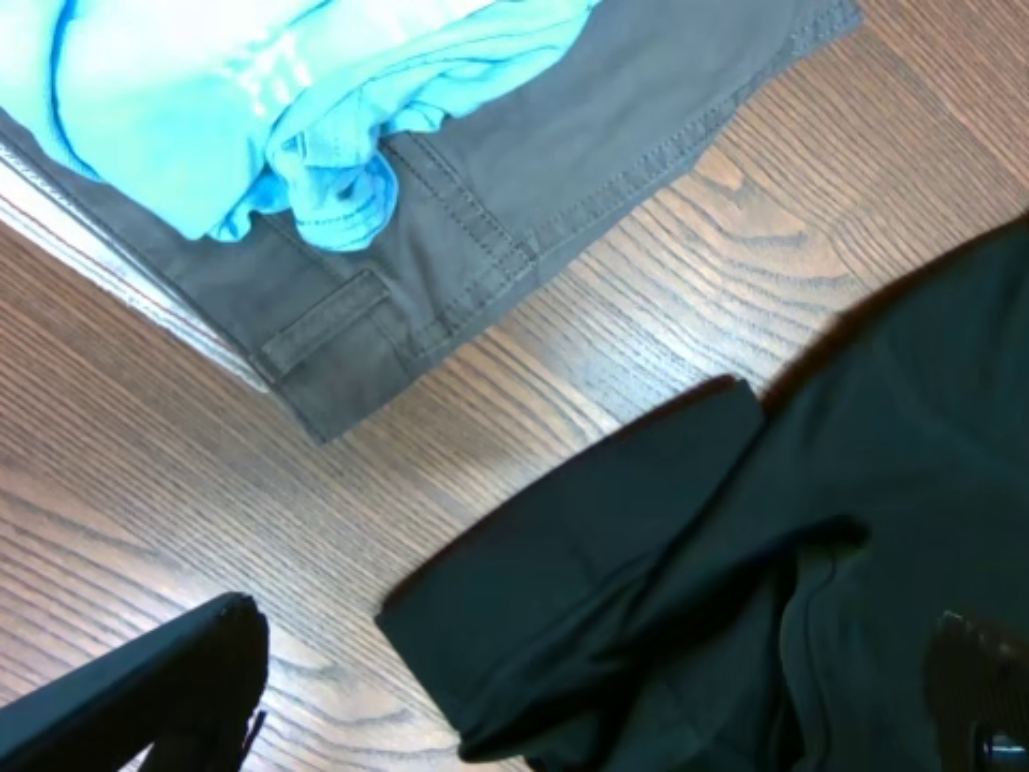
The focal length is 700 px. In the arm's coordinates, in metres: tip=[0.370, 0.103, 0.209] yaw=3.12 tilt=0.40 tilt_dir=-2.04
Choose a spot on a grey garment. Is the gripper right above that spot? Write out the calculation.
Grey garment: pixel (534, 172)
Where the gripper would land: (509, 416)
Offset right in the image ≈ 0.005 m
Offset up in the image ≈ 0.092 m
Image right, in the arm's axes = (cos(yaw), sin(yaw)) = (cos(3.12), sin(3.12)) = (-1.000, 0.022)
Image up, in the arm's axes = (-sin(yaw), cos(yaw)) = (-0.022, -1.000)
Move = offset right * image right + offset up * image up = 0.005 * (-1.000, 0.022) + 0.092 * (-0.022, -1.000) = (-0.007, -0.092) m
New position = tip + move = (0.370, 0.103) + (-0.007, -0.092) = (0.363, 0.011) m
Length of the move = sqrt((-0.007)^2 + (-0.092)^2) = 0.092 m
Lined up (within 0.02 m)? 0.092 >= 0.02, so no
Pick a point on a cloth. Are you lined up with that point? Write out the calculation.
Cloth: pixel (676, 614)
Where the gripper would land: (509, 416)
Offset right in the image ≈ 0.074 m
Offset up in the image ≈ -0.089 m
Image right, in the arm's axes = (cos(yaw), sin(yaw)) = (cos(3.12), sin(3.12)) = (-1.000, 0.022)
Image up, in the arm's axes = (-sin(yaw), cos(yaw)) = (-0.022, -1.000)
Move = offset right * image right + offset up * image up = 0.074 * (-1.000, 0.022) + (-0.089) * (-0.022, -1.000) = (-0.072, 0.091) m
New position = tip + move = (0.370, 0.103) + (-0.072, 0.091) = (0.298, 0.194) m
Length of the move = sqrt((-0.072)^2 + 0.091^2) = 0.116 m
Lined up (within 0.02 m)? 0.116 >= 0.02, so no
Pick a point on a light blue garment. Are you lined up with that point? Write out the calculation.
Light blue garment: pixel (219, 104)
Where the gripper would land: (509, 416)
Offset right in the image ≈ -0.088 m
Offset up in the image ≈ 0.104 m
Image right, in the arm's axes = (cos(yaw), sin(yaw)) = (cos(3.12), sin(3.12)) = (-1.000, 0.022)
Image up, in the arm's axes = (-sin(yaw), cos(yaw)) = (-0.022, -1.000)
Move = offset right * image right + offset up * image up = -0.088 * (-1.000, 0.022) + 0.104 * (-0.022, -1.000) = (0.086, -0.106) m
New position = tip + move = (0.370, 0.103) + (0.086, -0.106) = (0.456, -0.003) m
Length of the move = sqrt(0.086^2 + (-0.106)^2) = 0.136 m
Lined up (within 0.02 m)? 0.136 >= 0.02, so no
